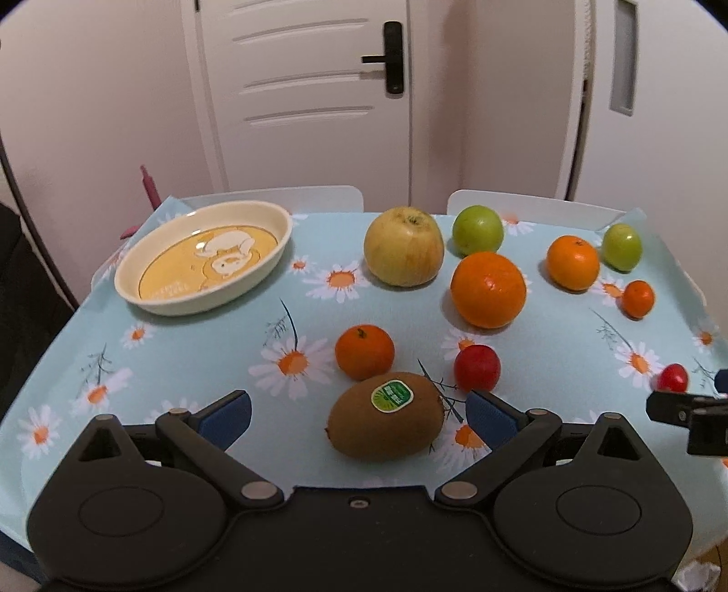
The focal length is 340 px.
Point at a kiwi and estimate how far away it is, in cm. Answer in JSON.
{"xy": [387, 421], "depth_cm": 16.3}
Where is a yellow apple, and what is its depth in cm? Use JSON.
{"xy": [404, 246], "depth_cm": 26.6}
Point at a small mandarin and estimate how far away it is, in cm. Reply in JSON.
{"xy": [364, 350], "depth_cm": 21.2}
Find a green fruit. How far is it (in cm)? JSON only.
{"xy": [478, 230], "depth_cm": 30.2}
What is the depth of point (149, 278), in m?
0.322
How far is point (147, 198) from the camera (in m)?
0.885
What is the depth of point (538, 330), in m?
0.250
